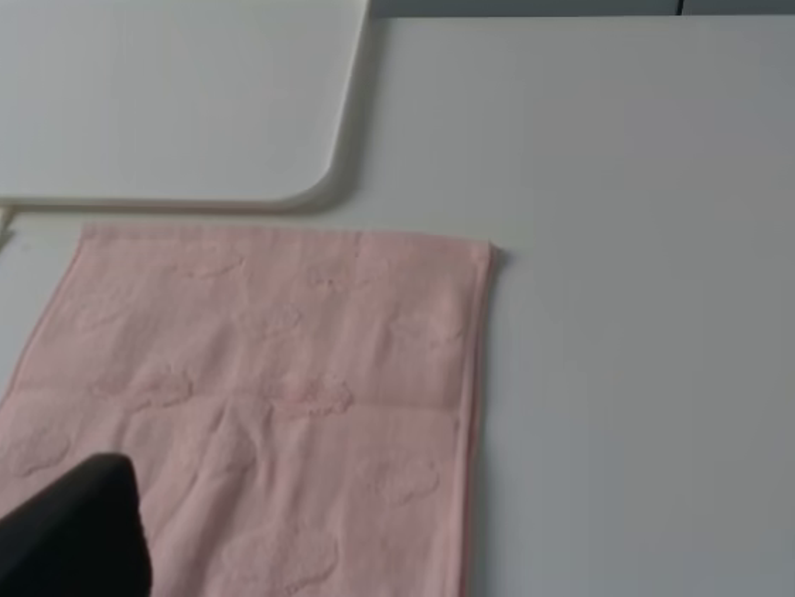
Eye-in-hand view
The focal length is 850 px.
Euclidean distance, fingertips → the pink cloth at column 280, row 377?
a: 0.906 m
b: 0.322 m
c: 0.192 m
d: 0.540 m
b
